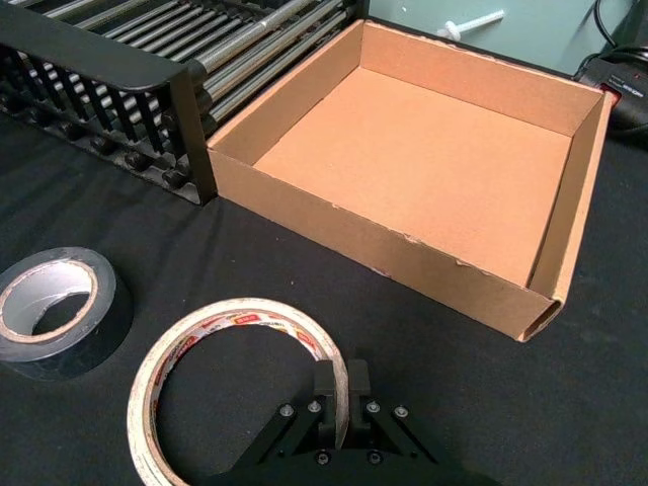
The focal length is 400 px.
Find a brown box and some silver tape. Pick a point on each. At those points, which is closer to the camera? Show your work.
Brown box: pixel (428, 159), depth ≈ 28.5 cm
Silver tape: pixel (57, 273), depth ≈ 19.5 cm
Compare the depths: 19.5 < 28.5
Answer: silver tape
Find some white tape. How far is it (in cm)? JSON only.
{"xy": [233, 313], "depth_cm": 19.7}
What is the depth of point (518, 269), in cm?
22.9
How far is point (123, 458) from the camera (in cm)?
16.3
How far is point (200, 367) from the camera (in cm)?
18.8
